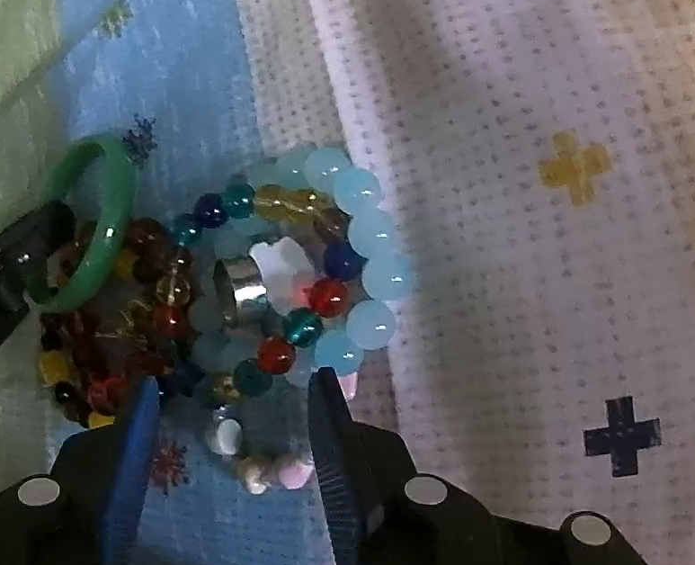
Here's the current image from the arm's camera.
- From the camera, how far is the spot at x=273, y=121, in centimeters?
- 15.4 centimeters
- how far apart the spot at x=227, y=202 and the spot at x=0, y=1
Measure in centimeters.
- 26.7 centimeters
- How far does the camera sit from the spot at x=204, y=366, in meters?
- 0.159 meters
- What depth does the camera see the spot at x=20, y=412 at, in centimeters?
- 21.4 centimeters
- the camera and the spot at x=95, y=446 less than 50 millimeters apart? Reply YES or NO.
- NO
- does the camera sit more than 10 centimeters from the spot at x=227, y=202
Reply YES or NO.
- YES
